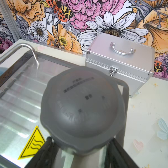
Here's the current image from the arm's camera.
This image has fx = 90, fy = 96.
What forward advance puts the fingertips level with the ribbed top tray near column 14, row 101?
0.046 metres along the approach axis.
What forward advance puts the fingertips level with the yellow warning sticker near column 32, row 143?
0.005 metres along the approach axis.
In the tool frame, what is the left/right and up/down move toward the yellow warning sticker near column 32, row 143?
Shift it 0.056 metres left and 0.011 metres down.
Quick one: lateral offset from the jaws to the ribbed top tray near column 14, row 101?
It comes to 0.094 metres left.
Gripper-frame vertical error to the ribbed top tray near column 14, row 101?
Should be 0.013 metres up.
